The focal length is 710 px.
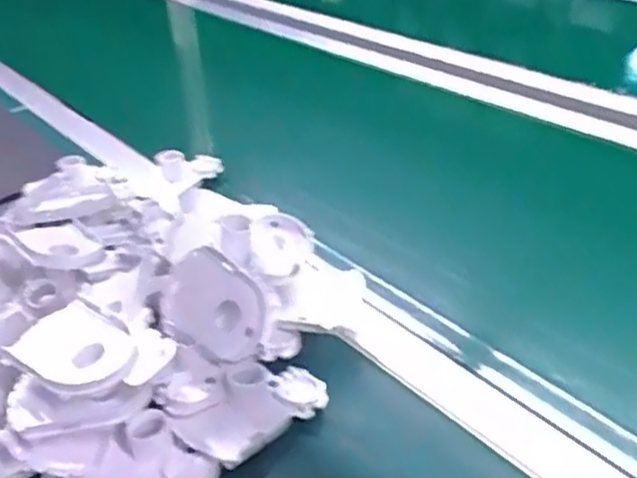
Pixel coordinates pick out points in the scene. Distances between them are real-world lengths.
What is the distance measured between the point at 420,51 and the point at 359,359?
0.893 m

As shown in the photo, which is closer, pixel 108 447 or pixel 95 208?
pixel 108 447

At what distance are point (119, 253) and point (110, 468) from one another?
165 millimetres

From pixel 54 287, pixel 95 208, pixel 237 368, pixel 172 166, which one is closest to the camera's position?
pixel 237 368

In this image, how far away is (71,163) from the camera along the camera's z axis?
0.767m

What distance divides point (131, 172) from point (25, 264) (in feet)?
0.684

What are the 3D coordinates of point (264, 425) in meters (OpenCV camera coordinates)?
(-0.036, 0.124, 0.473)

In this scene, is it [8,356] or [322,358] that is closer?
[8,356]

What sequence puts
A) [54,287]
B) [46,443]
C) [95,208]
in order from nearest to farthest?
[46,443] → [54,287] → [95,208]

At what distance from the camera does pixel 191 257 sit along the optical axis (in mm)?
490

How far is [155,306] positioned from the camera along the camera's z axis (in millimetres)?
471

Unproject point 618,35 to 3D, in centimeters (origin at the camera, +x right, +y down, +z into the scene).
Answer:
(58.4, -39.6, 140.2)

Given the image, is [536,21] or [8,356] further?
[536,21]

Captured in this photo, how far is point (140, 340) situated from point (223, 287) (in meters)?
0.073

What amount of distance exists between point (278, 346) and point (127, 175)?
33.5 cm

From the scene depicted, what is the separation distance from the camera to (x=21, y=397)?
462 mm

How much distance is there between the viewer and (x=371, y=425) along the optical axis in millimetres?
494

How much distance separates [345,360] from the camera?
52.2cm

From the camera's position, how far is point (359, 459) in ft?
1.574

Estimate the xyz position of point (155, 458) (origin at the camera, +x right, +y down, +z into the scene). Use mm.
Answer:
(-105, 141, 457)

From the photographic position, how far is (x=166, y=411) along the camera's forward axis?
47.0cm

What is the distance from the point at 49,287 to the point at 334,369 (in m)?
0.238

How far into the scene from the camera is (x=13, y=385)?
0.468 m
